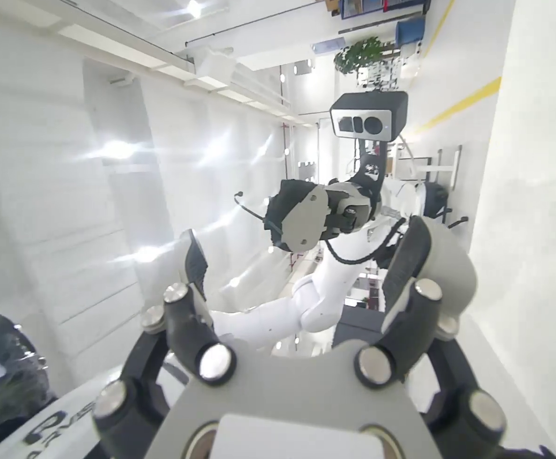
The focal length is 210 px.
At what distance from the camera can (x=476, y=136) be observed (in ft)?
5.736

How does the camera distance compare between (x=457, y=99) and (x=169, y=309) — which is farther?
(x=457, y=99)

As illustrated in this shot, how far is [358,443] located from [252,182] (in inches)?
244.94

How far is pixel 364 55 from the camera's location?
4.102m

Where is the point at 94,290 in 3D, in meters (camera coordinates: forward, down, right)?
(3.733, 0.955, -2.903)

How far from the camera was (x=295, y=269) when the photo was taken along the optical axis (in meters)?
7.990

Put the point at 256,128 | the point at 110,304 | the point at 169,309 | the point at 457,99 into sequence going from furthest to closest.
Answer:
the point at 256,128 → the point at 110,304 → the point at 457,99 → the point at 169,309

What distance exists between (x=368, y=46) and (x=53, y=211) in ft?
20.486

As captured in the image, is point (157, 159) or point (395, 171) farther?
point (157, 159)

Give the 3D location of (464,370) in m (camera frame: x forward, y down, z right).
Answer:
(0.061, 0.043, 0.057)

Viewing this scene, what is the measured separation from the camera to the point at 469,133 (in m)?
1.864

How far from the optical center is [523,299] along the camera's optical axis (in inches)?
9.59

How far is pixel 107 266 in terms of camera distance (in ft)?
12.518

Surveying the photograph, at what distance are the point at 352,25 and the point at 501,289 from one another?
17.105 feet

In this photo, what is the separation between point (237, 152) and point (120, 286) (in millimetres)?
3805

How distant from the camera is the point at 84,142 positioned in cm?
343.1

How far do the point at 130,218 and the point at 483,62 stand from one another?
205.67 inches

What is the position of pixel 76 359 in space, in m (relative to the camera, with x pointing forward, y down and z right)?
(3.677, 1.970, -3.069)

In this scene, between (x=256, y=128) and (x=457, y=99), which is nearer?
(x=457, y=99)

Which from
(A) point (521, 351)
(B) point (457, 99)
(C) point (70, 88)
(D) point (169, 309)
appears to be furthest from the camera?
(C) point (70, 88)

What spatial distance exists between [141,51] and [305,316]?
15.825 ft

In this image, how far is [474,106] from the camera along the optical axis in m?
1.773

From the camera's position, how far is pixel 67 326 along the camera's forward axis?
3.543 m
